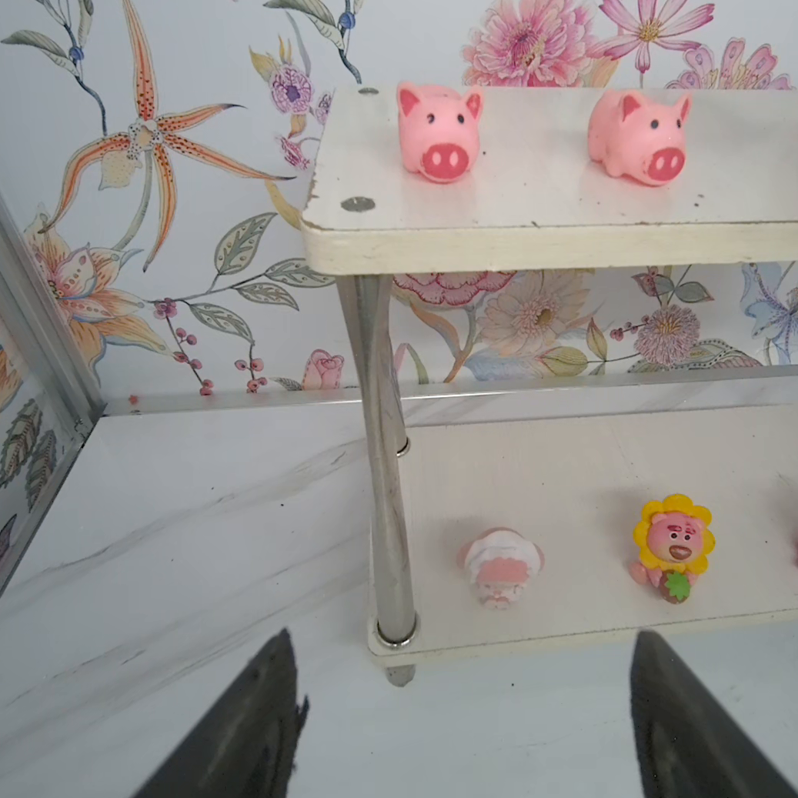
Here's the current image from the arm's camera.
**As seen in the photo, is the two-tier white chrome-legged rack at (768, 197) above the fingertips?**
Yes.

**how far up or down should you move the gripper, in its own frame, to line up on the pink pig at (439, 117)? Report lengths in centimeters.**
8.0 cm up.

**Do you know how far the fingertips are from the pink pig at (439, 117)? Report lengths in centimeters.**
Approx. 16.5 cm.

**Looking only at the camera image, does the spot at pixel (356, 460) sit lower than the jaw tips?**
No.

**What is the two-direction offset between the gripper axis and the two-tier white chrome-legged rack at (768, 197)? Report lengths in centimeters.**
11.7 cm right and 5.3 cm up.

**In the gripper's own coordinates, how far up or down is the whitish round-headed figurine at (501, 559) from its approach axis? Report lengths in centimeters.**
16.9 cm down.

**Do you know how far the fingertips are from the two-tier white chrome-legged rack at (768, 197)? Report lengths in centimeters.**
Approx. 19.3 cm.

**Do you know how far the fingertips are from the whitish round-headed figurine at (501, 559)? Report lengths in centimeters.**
Approx. 25.4 cm.

